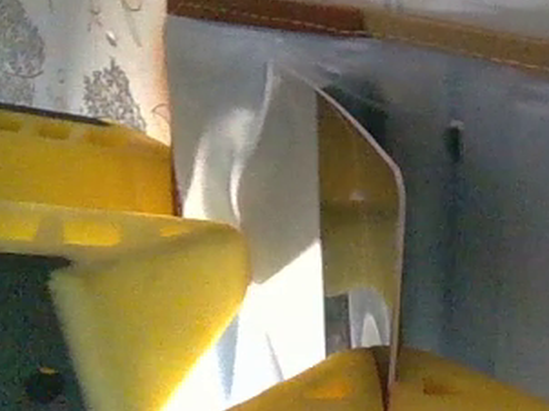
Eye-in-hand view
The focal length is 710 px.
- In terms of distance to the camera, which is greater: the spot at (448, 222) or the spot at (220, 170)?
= spot at (220, 170)
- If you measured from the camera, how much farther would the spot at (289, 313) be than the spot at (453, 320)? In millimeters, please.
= 34
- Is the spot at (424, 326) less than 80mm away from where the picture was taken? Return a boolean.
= False
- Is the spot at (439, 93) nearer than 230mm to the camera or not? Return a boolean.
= True
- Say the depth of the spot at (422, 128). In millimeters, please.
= 103
